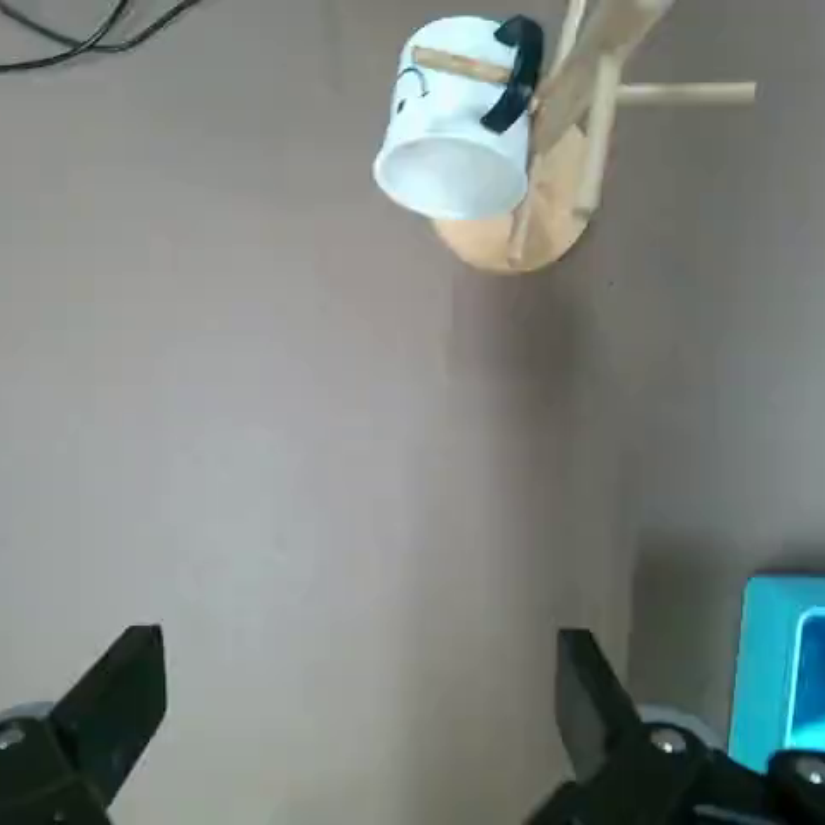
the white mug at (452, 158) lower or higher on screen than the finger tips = higher
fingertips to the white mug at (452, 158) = 30.1 cm
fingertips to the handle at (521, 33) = 33.7 cm
